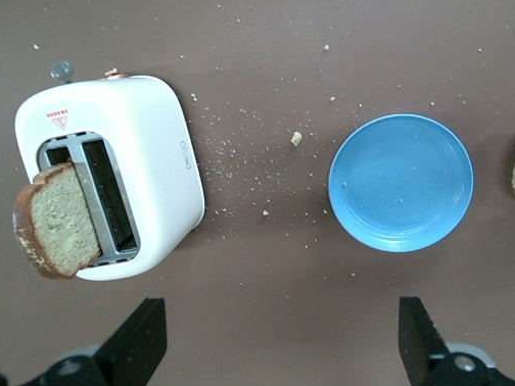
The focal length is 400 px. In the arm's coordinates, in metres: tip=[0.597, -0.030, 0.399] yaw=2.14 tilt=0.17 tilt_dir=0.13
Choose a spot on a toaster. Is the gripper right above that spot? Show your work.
Toaster: pixel (118, 125)
Where the gripper would land: (321, 131)
Gap right in the picture ~ -0.204 m
Gap up in the picture ~ 0.037 m
Picture right, in the arm's axes = (cos(yaw), sin(yaw)) = (cos(2.14), sin(2.14)) = (-0.539, 0.842)
Picture up, in the arm's axes = (-sin(yaw), cos(yaw)) = (-0.842, -0.539)
Move = gap right * picture right + gap up * picture up = -0.204 * (-0.539, 0.842) + 0.037 * (-0.842, -0.539) = (0.079, -0.192) m
Target = tip + move = (0.597, -0.030) + (0.079, -0.192) = (0.676, -0.222) m
Length of the move = sqrt(0.079**2 + (-0.192)**2) = 0.208 m
Lined up (within 0.02 m)? 0.208 >= 0.02, so no
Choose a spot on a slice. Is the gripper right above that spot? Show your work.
Slice: pixel (52, 222)
Where the gripper would land: (321, 131)
Gap right in the picture ~ -0.254 m
Gap up in the picture ~ -0.049 m
Picture right, in the arm's axes = (cos(yaw), sin(yaw)) = (cos(2.14), sin(2.14)) = (-0.539, 0.842)
Picture up, in the arm's axes = (-sin(yaw), cos(yaw)) = (-0.842, -0.539)
Move = gap right * picture right + gap up * picture up = -0.254 * (-0.539, 0.842) + (-0.049) * (-0.842, -0.539) = (0.178, -0.187) m
Target = tip + move = (0.597, -0.030) + (0.178, -0.187) = (0.775, -0.217) m
Length of the move = sqrt(0.178**2 + (-0.187)**2) = 0.258 m
Lined up (within 0.02 m)? 0.258 >= 0.02, so no
